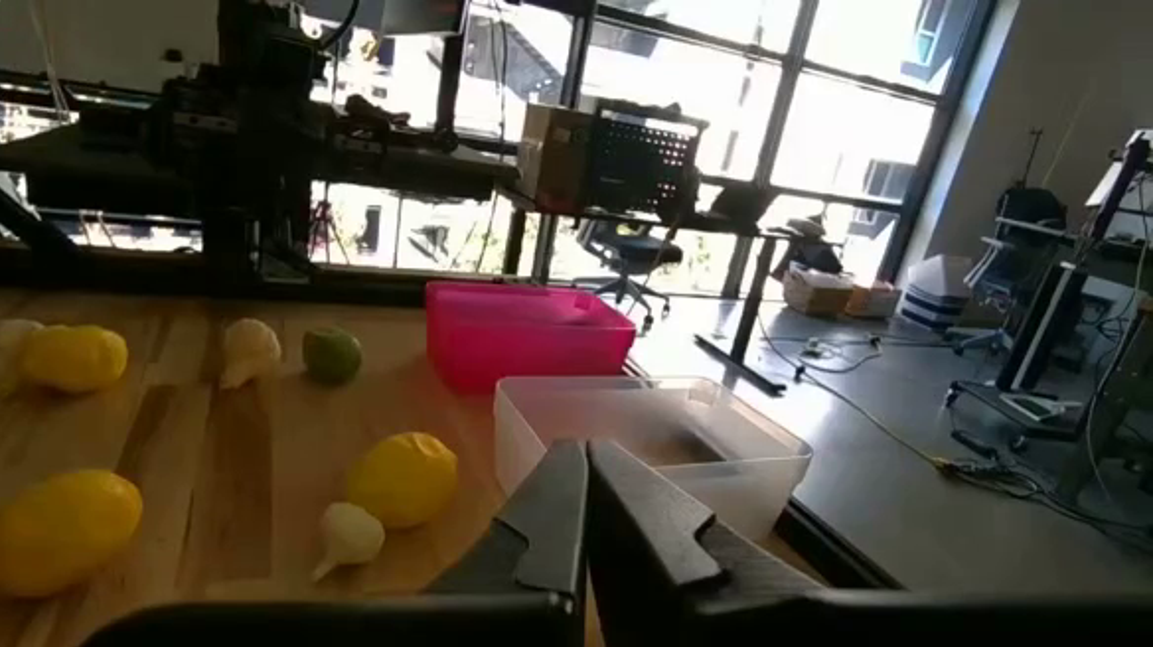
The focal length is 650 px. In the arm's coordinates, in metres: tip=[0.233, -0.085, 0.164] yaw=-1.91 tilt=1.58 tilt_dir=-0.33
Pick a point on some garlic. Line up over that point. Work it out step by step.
Garlic: at (352, 531)
Going straight down, the gripper lands: below the image
Gap right in the image ≈ -0.076 m
Gap up in the image ≈ 0.183 m
Image right, in the arm's axes = (cos(yaw), sin(yaw)) = (cos(-1.91), sin(-1.91)) = (-0.333, -0.943)
Image up, in the arm's axes = (-sin(yaw), cos(yaw)) = (0.943, -0.333)
Move = gap right × image right + gap up × image up = -0.076 × (-0.333, -0.943) + 0.183 × (0.943, -0.333) = (0.198, 0.011) m
New position = tip + move = (0.233, -0.085) + (0.198, 0.011) = (0.431, -0.074) m
Length of the move = √(0.198² + 0.011²) = 0.198 m
Lined up before the move (within 0.02 m)? 0.198 ≥ 0.02, so no
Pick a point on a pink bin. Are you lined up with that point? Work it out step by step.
Pink bin: at (506, 332)
Going straight down, the gripper lands: below the image
Gap right in the image ≈ -0.014 m
Gap up in the image ≈ 0.428 m
Image right, in the arm's axes = (cos(yaw), sin(yaw)) = (cos(-1.91), sin(-1.91)) = (-0.333, -0.943)
Image up, in the arm's axes = (-sin(yaw), cos(yaw)) = (0.943, -0.333)
Move = gap right × image right + gap up × image up = -0.014 × (-0.333, -0.943) + 0.428 × (0.943, -0.333) = (0.408, -0.129) m
New position = tip + move = (0.233, -0.085) + (0.408, -0.129) = (0.641, -0.214) m
Length of the move = √(0.408² + (-0.129)²) = 0.428 m
Lined up (within 0.02 m)? 0.428 ≥ 0.02, so no
